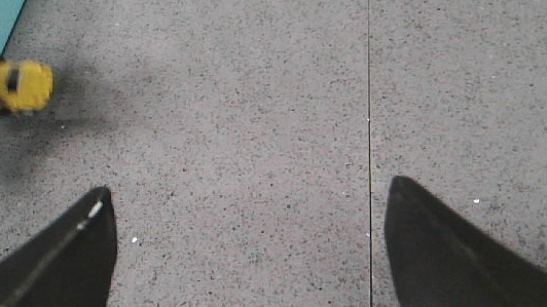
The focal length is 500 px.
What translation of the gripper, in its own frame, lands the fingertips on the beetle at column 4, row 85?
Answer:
Left: 21.9 centimetres, down: 8.9 centimetres and forward: 31.8 centimetres.
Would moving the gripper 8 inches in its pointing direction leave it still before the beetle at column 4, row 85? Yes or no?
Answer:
Yes.
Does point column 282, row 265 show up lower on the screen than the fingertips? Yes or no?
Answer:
Yes.
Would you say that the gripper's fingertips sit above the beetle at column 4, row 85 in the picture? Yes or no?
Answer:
No.
